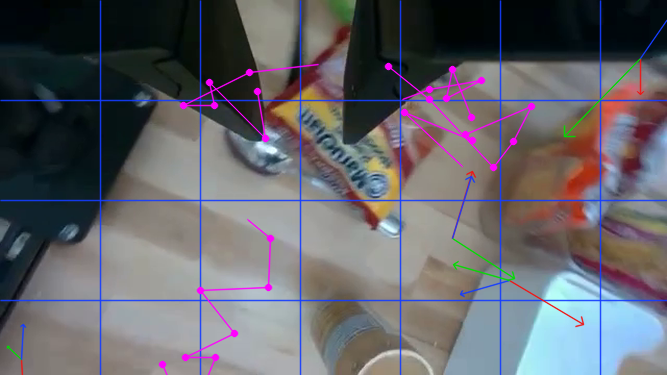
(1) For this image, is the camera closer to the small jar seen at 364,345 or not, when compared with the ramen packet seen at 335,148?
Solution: yes
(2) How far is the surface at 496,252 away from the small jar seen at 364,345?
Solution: 20.7 cm
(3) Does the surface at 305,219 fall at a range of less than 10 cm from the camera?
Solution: no
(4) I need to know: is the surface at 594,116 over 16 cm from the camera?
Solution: yes
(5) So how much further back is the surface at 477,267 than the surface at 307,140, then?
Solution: 8.3 cm
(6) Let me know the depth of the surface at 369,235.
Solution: 31.4 cm
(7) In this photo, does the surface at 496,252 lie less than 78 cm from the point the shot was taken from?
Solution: yes
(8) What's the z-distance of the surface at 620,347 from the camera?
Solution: 31.6 cm
